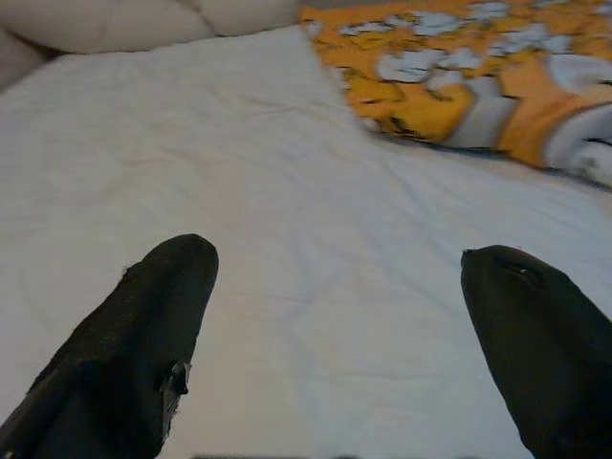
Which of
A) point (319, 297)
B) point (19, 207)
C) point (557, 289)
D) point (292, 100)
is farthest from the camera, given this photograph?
point (292, 100)

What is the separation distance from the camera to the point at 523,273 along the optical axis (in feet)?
0.26

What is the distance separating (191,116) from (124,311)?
651 mm

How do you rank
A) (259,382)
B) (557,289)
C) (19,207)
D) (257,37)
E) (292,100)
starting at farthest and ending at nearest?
1. (257,37)
2. (292,100)
3. (19,207)
4. (259,382)
5. (557,289)

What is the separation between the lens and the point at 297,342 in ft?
1.03

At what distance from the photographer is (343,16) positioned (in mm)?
997

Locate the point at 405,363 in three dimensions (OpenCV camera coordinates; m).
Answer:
(0.072, 0.098, 0.292)

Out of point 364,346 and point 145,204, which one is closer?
point 364,346

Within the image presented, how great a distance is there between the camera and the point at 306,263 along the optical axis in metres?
0.38

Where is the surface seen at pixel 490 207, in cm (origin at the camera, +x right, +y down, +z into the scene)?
(18.7, -2.5, 40.4)

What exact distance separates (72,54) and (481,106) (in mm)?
1049

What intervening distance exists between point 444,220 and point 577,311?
343 millimetres

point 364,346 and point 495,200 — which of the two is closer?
point 364,346

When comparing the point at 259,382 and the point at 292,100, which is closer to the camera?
the point at 259,382

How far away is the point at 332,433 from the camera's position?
26.2cm

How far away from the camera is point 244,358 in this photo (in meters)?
0.31

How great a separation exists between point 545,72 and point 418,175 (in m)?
0.19

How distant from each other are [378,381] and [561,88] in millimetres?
376

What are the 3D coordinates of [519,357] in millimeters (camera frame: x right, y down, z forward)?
(41, 25, 77)

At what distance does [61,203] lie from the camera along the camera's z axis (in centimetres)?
49.6

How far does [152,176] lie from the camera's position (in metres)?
0.52

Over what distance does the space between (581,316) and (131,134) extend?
0.68m

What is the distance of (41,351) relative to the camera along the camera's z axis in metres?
0.33
